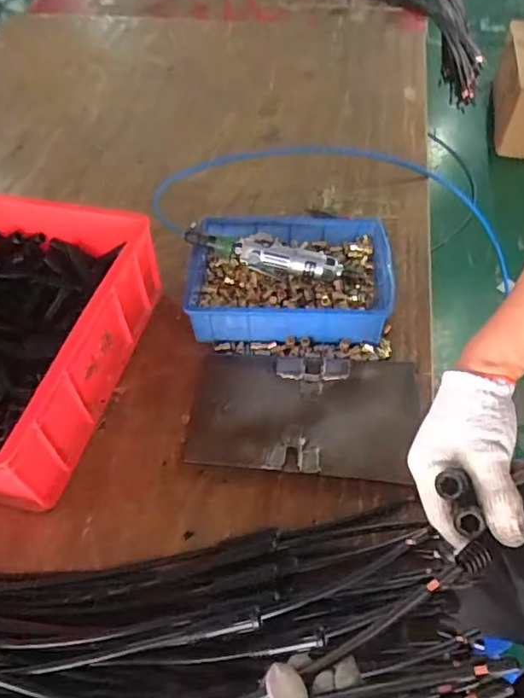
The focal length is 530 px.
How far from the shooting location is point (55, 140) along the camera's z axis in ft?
3.96

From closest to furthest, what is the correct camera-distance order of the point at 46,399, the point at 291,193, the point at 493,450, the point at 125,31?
the point at 493,450 → the point at 46,399 → the point at 291,193 → the point at 125,31

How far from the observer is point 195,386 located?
73.4 centimetres

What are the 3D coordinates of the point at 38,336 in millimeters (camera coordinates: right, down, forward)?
(-328, -18, 772)

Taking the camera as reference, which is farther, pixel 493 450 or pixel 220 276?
pixel 220 276

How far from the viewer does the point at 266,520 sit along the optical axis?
63.5cm

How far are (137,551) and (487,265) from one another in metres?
1.79

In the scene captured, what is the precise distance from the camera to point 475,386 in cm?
42.5

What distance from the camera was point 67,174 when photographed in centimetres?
119.2

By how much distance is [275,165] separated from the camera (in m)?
1.05

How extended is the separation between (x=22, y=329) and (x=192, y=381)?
0.27 meters

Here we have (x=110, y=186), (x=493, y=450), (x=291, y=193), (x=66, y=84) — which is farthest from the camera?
(x=66, y=84)

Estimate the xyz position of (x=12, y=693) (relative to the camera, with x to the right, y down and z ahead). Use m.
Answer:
(-0.234, 0.322, 0.495)

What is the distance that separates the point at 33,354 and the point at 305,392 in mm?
387

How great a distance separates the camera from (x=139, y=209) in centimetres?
115.5

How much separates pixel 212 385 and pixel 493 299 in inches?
61.43

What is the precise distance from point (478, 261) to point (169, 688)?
188.3 cm

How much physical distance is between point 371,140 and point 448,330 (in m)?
0.78

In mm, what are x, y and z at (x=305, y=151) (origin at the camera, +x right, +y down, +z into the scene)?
(84, -379, 1005)

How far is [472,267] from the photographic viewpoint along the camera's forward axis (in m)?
2.01

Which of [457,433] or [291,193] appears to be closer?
[457,433]

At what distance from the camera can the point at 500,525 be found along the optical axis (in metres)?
0.39

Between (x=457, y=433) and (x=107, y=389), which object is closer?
(x=457, y=433)
